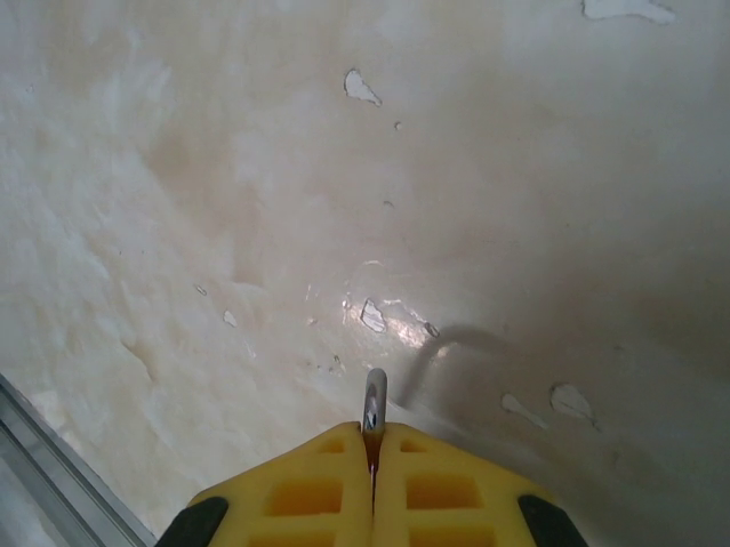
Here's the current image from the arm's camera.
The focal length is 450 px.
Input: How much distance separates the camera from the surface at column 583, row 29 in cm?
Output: 7.7
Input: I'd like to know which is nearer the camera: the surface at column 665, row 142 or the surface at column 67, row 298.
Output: surface at column 665, row 142
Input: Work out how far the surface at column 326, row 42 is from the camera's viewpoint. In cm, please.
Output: 10.7
